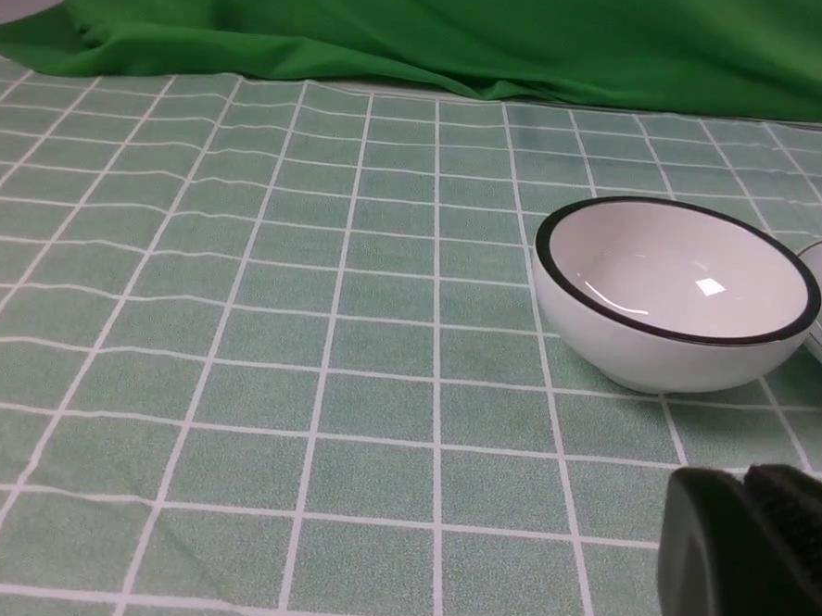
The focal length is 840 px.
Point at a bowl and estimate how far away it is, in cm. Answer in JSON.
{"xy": [679, 299], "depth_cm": 38.2}
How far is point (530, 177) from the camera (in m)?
0.524
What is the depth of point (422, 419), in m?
0.335
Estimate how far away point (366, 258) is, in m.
0.429
